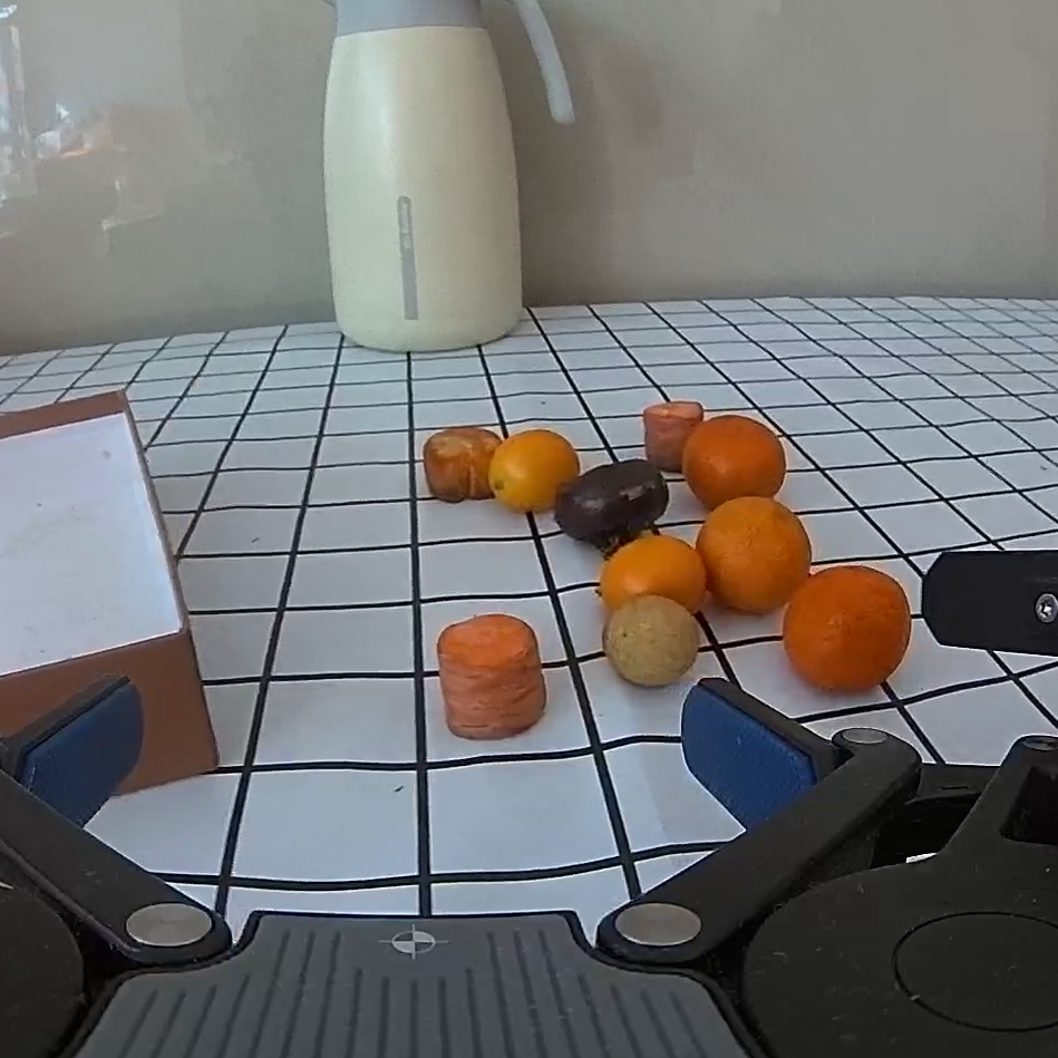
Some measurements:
Q: Reading the image from right to left, which do you come to first, the dark fruit @ <611, 504> or the cream jug?
[A] the dark fruit
[B] the cream jug
A: [A] the dark fruit
Q: In pixel coordinates where y counts downward from the top row, which of the cream jug or the orange @ <847, 629> has the smaller y value?
[A] the orange
[B] the cream jug
A: [B] the cream jug
Q: Is the orange @ <847, 629> less or more of a hazard to an arm working on the right side of the view than to one on the left?
[A] less
[B] more
A: [B] more
Q: Would the cream jug need a longer hook than the orange @ <847, 629> to pull it in to the camera?
[A] yes
[B] no
A: [A] yes
Q: Measuring how far the tan ball is from the cream jug, with the tape's end hooked on the cream jug, which way does the tape run across the photo: left or right?
[A] right
[B] left
A: [A] right
Q: To tow the orange @ <847, 629> further from the centre of the photo, which side of it should the rope be tied to, left or right?
[A] left
[B] right
A: [B] right
